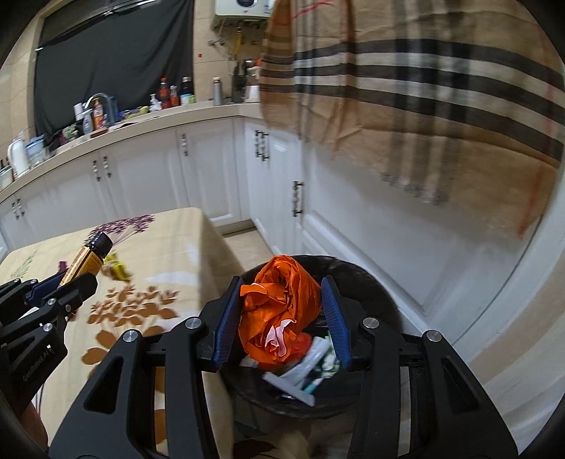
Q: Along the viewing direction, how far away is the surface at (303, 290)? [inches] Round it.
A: 4
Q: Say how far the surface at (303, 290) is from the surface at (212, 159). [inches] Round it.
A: 43
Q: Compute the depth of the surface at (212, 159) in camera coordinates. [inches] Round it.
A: 41
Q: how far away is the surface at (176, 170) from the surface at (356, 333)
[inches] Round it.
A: 45
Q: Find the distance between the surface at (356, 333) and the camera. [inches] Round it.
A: 3
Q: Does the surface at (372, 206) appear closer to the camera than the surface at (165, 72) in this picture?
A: Yes.
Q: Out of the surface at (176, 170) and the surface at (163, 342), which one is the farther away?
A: surface at (176, 170)
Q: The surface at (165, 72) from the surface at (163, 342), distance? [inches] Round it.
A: 69
